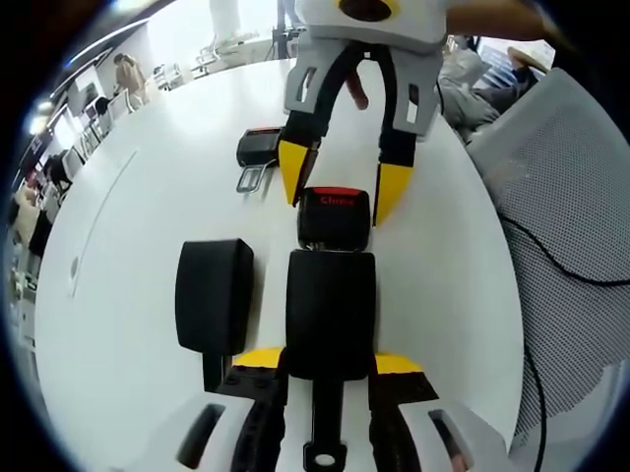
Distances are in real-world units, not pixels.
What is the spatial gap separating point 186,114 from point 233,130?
0.182m

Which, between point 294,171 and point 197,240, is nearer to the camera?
point 294,171

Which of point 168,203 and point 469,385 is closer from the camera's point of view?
point 469,385

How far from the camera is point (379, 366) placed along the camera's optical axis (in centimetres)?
8.6

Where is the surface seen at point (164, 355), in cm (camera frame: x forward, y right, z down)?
(11.7, -13.0, 8.5)

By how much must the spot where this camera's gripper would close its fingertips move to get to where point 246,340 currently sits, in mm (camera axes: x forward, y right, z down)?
(12, -57, 3)

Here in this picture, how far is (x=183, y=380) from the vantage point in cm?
11.1

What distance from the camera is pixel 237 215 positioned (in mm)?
168

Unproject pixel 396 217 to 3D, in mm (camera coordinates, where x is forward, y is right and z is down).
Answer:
(168, 62, -29)

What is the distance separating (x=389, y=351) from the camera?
4.94 inches

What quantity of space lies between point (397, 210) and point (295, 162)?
0.312 feet

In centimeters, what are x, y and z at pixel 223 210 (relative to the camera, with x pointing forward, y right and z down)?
(17.1, -9.1, -3.7)

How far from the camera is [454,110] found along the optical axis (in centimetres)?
60.2

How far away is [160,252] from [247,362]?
0.148 m

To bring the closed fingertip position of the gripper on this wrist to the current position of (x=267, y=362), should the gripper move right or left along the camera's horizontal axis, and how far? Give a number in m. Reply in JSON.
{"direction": "left", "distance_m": 0.030}

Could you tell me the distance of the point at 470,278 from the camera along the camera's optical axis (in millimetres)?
146

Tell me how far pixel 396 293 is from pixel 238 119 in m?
0.299

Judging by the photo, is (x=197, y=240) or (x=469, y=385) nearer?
(x=469, y=385)

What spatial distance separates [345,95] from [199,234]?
0.977 feet

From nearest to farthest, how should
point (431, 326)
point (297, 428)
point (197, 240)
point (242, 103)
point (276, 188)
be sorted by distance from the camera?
point (297, 428)
point (431, 326)
point (197, 240)
point (276, 188)
point (242, 103)

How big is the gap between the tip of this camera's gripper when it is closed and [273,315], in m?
0.046

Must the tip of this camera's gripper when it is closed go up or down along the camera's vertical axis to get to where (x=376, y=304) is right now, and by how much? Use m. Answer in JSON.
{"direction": "up", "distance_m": 0.022}

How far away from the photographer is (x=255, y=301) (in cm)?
13.9

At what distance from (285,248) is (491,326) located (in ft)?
0.618

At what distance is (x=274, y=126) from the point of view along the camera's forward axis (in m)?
0.225

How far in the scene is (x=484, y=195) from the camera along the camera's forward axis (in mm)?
186

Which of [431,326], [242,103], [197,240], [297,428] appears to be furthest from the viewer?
[242,103]
